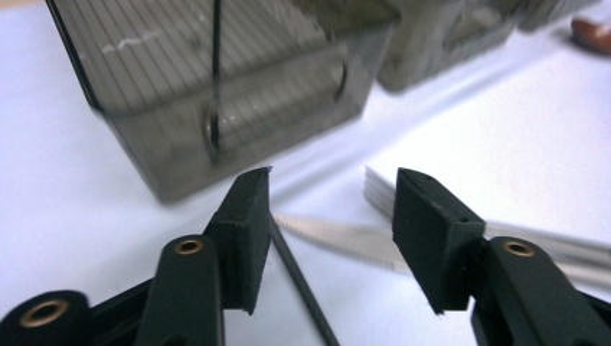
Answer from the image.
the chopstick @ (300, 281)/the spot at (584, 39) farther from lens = the spot at (584, 39)
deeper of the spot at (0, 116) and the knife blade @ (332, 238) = the spot at (0, 116)
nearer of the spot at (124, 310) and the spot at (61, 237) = the spot at (124, 310)
